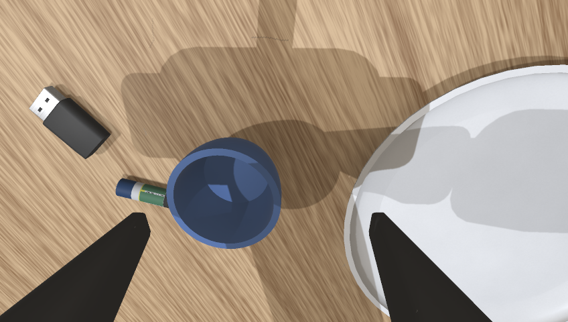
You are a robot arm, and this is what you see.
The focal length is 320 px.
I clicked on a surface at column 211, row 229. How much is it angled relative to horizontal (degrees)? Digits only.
86

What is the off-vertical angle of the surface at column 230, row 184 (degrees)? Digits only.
90

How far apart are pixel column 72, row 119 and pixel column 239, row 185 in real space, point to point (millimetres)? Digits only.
93

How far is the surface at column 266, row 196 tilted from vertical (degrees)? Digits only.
19

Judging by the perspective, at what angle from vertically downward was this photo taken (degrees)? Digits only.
24

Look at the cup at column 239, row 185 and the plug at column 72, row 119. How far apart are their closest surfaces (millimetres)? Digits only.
50

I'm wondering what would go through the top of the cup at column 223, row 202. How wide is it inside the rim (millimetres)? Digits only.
47

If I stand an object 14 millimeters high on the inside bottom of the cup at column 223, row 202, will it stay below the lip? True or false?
True.

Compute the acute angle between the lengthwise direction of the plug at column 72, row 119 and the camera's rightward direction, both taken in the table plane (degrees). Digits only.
47

